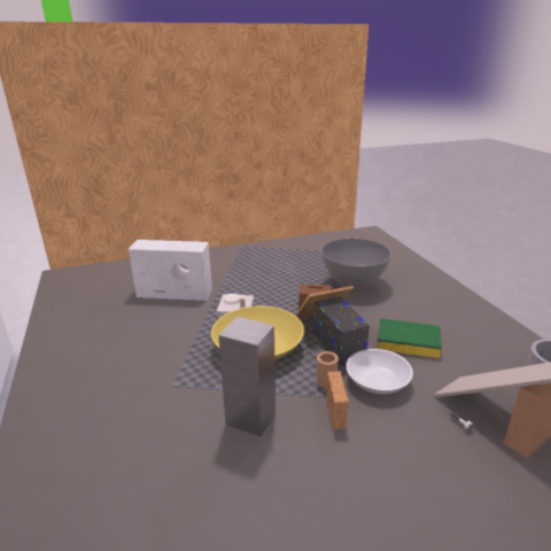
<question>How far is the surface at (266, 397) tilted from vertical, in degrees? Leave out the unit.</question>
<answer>0</answer>
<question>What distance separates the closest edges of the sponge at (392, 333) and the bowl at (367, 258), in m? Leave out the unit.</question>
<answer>0.116</answer>
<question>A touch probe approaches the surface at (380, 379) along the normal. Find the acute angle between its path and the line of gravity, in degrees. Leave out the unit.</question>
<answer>0</answer>
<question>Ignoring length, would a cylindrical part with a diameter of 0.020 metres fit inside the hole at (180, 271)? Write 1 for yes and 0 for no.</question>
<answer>1</answer>
